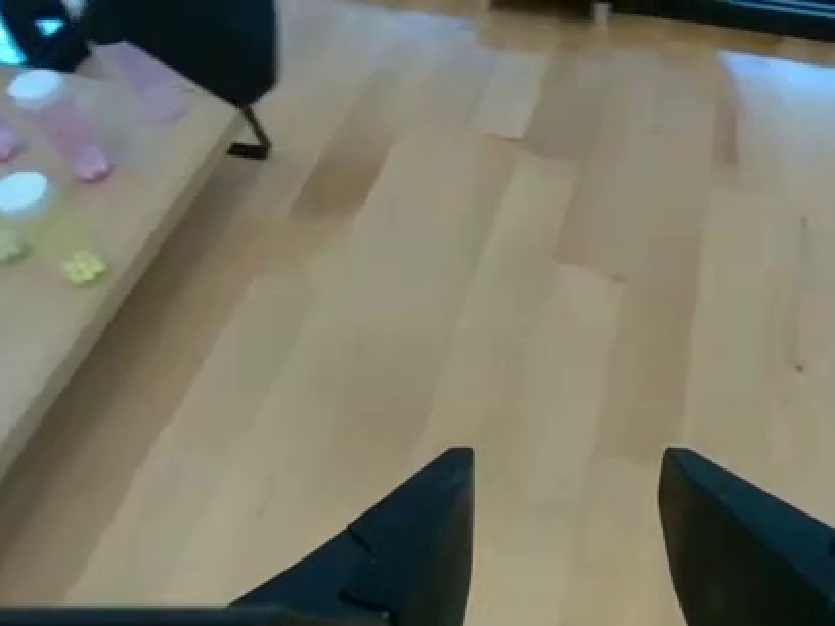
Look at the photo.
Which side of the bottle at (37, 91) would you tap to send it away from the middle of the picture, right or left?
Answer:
right
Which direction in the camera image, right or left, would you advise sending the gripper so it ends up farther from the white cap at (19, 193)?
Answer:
right
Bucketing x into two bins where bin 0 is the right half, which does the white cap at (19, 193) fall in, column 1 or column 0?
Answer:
column 1
